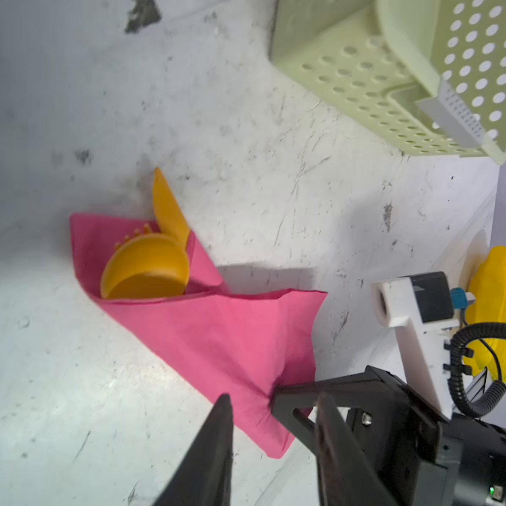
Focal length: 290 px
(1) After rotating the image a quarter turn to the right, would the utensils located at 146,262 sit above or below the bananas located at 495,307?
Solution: Above.
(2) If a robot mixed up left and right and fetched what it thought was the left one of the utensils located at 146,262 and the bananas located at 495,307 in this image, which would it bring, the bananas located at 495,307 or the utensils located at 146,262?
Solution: The bananas.
